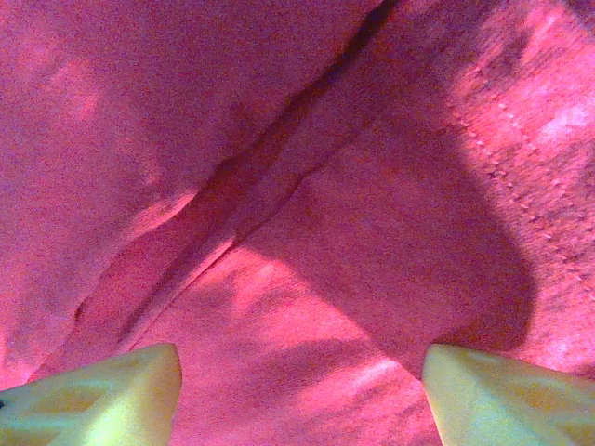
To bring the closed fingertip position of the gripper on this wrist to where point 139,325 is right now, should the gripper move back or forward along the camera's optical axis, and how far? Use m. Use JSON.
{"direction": "forward", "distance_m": 0.037}

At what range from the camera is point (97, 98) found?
0.10 m

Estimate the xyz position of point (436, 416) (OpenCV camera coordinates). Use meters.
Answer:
(0.034, 0.047, 0.088)

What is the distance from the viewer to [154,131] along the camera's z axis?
0.10 m

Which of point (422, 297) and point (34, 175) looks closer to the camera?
point (422, 297)

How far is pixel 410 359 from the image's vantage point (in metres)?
0.09

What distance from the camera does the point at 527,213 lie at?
0.07 meters

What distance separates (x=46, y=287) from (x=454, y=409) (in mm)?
151

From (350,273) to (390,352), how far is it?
24 millimetres

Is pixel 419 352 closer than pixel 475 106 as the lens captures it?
No

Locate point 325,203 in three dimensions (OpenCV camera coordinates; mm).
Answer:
(6, -5, 84)

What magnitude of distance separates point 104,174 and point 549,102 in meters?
0.11

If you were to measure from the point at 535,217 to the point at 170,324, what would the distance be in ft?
0.36

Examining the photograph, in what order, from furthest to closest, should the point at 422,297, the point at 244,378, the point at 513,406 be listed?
1. the point at 244,378
2. the point at 422,297
3. the point at 513,406

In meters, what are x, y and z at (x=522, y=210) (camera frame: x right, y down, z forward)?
(0.043, -0.003, 0.069)

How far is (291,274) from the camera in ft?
0.32

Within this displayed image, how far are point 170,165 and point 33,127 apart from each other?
0.05 m

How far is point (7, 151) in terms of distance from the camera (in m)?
0.12

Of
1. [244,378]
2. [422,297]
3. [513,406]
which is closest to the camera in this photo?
[513,406]

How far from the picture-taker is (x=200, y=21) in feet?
0.26

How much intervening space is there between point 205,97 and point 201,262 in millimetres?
46

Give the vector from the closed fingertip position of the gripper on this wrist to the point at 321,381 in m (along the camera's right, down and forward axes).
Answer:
(0.005, 0.011, 0.015)

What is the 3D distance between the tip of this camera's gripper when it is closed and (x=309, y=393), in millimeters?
25

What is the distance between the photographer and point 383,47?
0.07m

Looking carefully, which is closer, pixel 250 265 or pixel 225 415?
pixel 250 265

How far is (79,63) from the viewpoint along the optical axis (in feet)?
0.31

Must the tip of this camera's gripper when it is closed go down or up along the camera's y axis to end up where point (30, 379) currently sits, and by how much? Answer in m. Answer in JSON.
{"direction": "down", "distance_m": 0.045}
